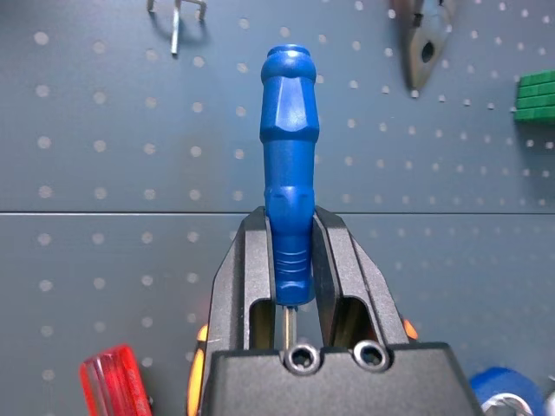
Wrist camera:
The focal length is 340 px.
Q: I'd like to know the distance between the small blue-handled screwdriver at (290,147) and point (101,234). (in inches) Just the number.
A: 4.6
Q: I'd like to know the distance between point (511,369) and point (465,208). (in inches) Just the number.
A: 6.4
Q: I'd like to know the distance between point (188,104) and point (155,67). (in inches) Just the number.
A: 1.0
Q: I'd like to know the distance between point (202,89) and point (312,388). (in inches) Just the number.
A: 6.8
Q: Is point (312,388) or is point (188,104) the farther one from the camera?
A: point (188,104)
Q: Find the distance between the small blue-handled screwdriver at (290,147) and the camera. (in inches) Just the number.
A: 6.4
Q: which is deeper point (511,369) or point (202,89)
A: point (511,369)
